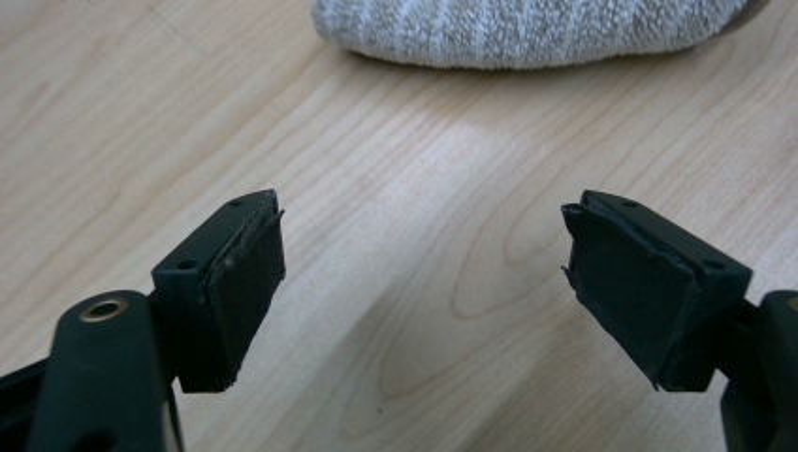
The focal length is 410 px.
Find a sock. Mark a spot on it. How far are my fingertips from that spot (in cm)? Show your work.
Where the fingertips would meet: at (417, 208), depth ≈ 10.8 cm
Sock: at (526, 29), depth ≈ 12.5 cm
Ahead = object depth - fingertip depth = 12.5 - 10.8 = 1.7 cm
Right of the fingertips ≈ 3.4 cm
Down from the fingertips ≈ -5.6 cm
Distance = √(ahead² + right² + down²) = √(1.7² + 3.4² + (-5.6)²) = 6.8 cm
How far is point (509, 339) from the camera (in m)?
0.113
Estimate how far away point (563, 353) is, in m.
0.109
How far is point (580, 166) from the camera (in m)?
0.128
